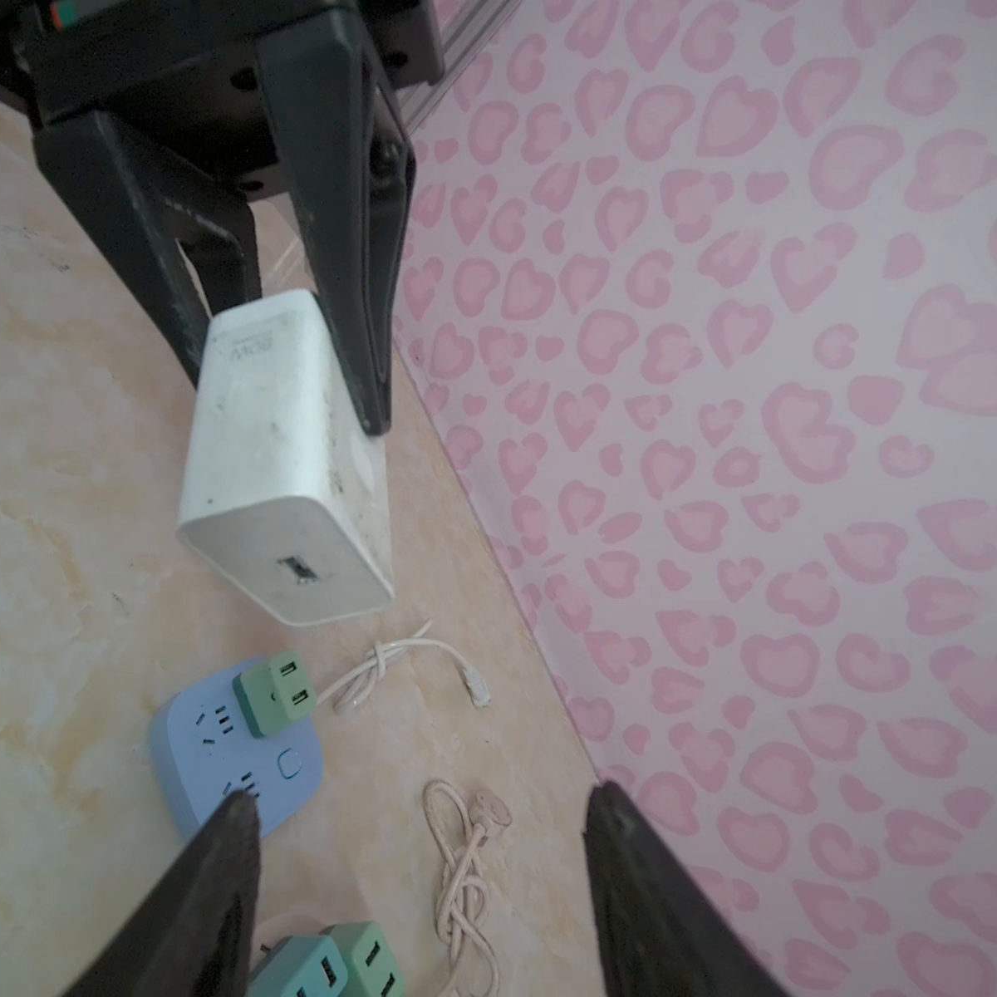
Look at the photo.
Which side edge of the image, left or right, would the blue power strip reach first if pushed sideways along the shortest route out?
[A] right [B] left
[B]
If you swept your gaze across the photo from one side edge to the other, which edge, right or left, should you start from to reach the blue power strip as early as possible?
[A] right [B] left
[B]
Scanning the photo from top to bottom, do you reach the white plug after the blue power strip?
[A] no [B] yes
[A]
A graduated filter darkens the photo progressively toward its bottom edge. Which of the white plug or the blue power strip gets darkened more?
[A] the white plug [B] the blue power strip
[B]
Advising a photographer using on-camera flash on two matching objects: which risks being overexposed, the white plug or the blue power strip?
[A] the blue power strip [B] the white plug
[B]
